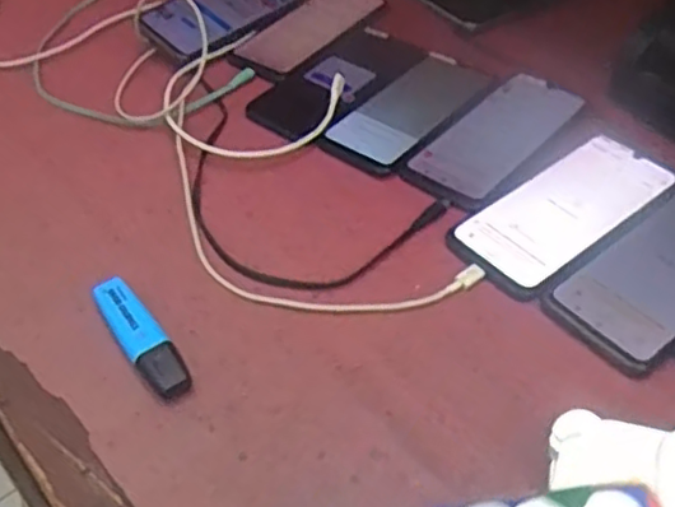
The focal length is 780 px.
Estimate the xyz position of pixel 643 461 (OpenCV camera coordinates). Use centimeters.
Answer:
(15.1, 10.2, 39.7)

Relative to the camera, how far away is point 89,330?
51.7 cm

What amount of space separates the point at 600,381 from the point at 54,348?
344mm

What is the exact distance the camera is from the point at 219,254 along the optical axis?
0.55m

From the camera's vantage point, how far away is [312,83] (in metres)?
0.67

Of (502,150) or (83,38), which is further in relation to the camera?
(83,38)

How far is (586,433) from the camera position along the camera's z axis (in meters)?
0.41

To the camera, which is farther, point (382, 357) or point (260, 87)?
point (260, 87)

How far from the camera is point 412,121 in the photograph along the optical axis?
634mm

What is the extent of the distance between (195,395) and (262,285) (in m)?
0.09

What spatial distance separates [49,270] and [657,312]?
0.41 m

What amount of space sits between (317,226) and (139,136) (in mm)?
192

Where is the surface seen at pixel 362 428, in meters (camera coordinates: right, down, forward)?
(0.014, 0.101, 0.463)

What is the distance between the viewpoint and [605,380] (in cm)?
46.9

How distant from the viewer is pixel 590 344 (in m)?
0.48

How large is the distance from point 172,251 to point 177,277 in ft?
0.08

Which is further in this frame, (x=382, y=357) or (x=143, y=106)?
(x=143, y=106)

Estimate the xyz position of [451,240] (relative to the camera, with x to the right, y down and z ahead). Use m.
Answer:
(0.079, -0.010, 0.547)

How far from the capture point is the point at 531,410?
0.46 meters

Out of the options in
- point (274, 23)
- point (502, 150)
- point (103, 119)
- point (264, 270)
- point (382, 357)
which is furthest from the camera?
point (274, 23)

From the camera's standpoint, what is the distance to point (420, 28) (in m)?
0.72

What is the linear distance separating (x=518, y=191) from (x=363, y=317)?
156mm

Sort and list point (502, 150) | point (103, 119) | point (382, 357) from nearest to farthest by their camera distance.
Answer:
point (382, 357), point (502, 150), point (103, 119)
